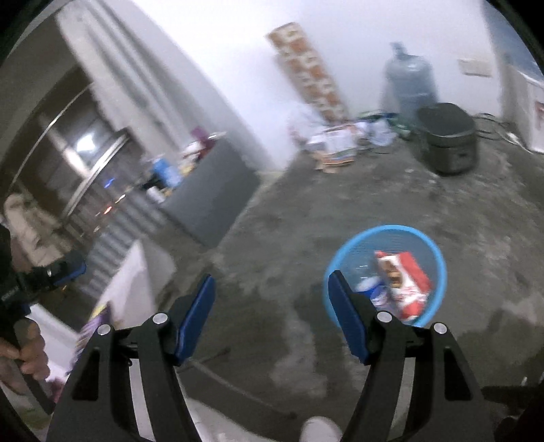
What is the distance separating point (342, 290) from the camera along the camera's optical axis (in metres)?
0.092

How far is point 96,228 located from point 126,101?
5.462 feet

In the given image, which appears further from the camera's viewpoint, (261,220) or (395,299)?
(261,220)

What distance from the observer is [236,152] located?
4.033 ft

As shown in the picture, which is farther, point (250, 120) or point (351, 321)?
point (250, 120)

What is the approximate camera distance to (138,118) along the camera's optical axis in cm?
102.6

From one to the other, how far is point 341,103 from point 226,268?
121.3 centimetres

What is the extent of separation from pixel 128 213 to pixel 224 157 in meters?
1.675

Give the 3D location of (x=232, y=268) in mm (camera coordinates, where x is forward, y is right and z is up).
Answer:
(1008, -179, -210)

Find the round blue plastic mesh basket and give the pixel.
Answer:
(439, 269)

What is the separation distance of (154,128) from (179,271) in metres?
0.990

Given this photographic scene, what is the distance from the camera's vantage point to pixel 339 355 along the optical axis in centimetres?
48.2

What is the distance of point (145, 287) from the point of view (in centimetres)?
32.0

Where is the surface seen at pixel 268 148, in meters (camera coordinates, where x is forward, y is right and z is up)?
(1.240, -0.005, 0.477)

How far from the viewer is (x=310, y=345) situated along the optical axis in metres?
0.552

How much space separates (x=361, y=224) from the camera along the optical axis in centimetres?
72.0

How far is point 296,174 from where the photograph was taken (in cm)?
120.2
